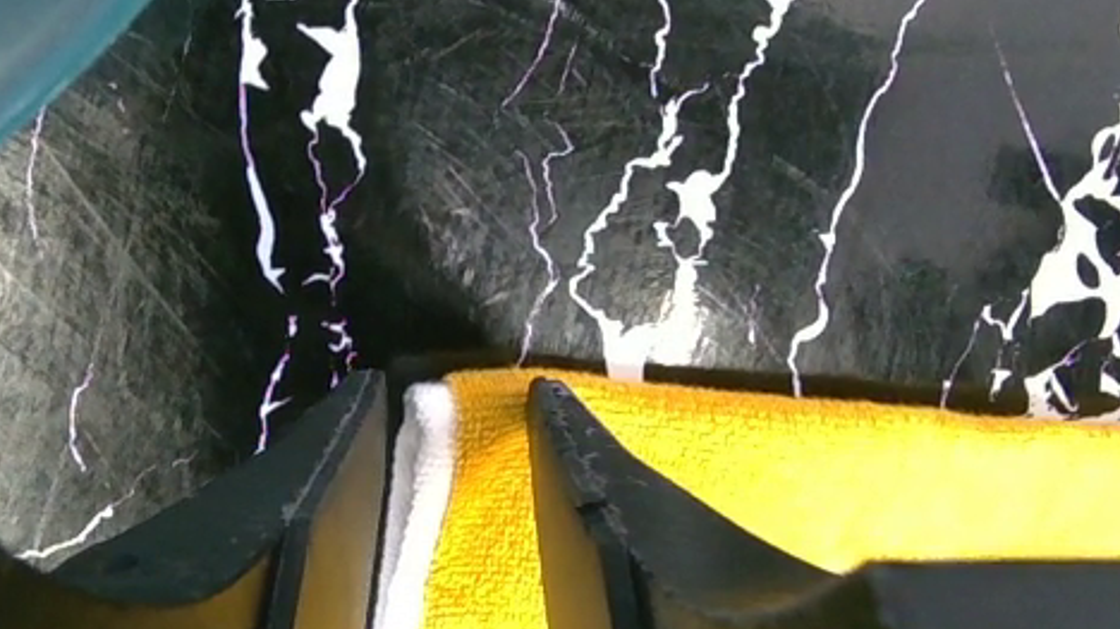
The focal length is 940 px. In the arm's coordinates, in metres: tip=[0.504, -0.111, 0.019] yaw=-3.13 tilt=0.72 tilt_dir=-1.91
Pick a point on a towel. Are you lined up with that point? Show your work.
Towel: at (941, 469)
Spot straight below the gripper: (450, 403)
Gap right in the picture ≈ 0.095 m
Gap up in the picture ≈ -0.019 m
Picture right, in the arm's axes = (cos(yaw), sin(yaw)) = (cos(-3.13), sin(-3.13)) = (-1.000, -0.012)
Picture up, in the arm's axes = (-sin(yaw), cos(yaw)) = (0.012, -1.000)
Move = gap right × picture right + gap up × picture up = 0.095 × (-1.000, -0.012) + (-0.019) × (0.012, -1.000) = (-0.095, 0.018) m
Target = tip + move = (0.504, -0.111) + (-0.095, 0.018) = (0.409, -0.093) m
Length of the move = √((-0.095)² + 0.018²) = 0.097 m
Lined up (within 0.02 m)? 0.097 ≥ 0.02, so no
